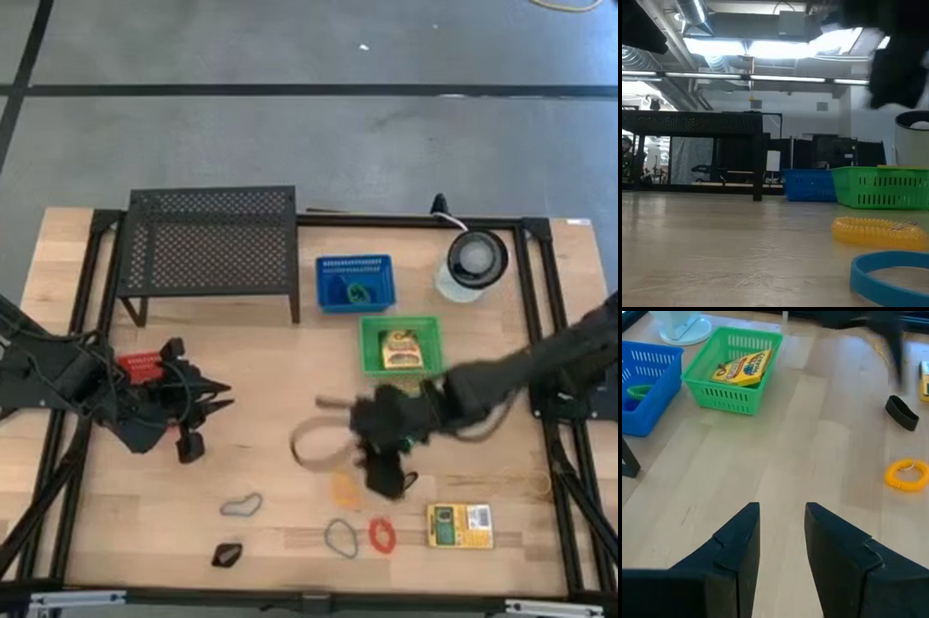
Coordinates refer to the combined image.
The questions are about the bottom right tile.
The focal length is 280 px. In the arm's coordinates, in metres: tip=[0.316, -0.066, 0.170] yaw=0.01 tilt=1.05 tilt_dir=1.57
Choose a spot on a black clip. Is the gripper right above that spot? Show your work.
Black clip: pixel (900, 413)
Where the gripper would land: (763, 616)
Error right in the picture: about 0.195 m
Error up in the picture: about 0.250 m
Picture right, in the arm's axes = (cos(yaw), sin(yaw)) = (cos(0.01), sin(0.01)) = (1.000, 0.010)
Picture up, in the arm's axes = (-sin(yaw), cos(yaw)) = (-0.010, 1.000)
Move = error right * picture right + error up * picture up = 0.195 * (1.000, 0.010) + 0.250 * (-0.010, 1.000) = (0.193, 0.252) m
Goal = tip + move = (0.316, -0.066) + (0.193, 0.252) = (0.509, 0.186) m
Length of the move = sqrt(0.193^2 + 0.252^2) = 0.317 m
Lined up (within 0.02 m)? 0.317 >= 0.02, so no
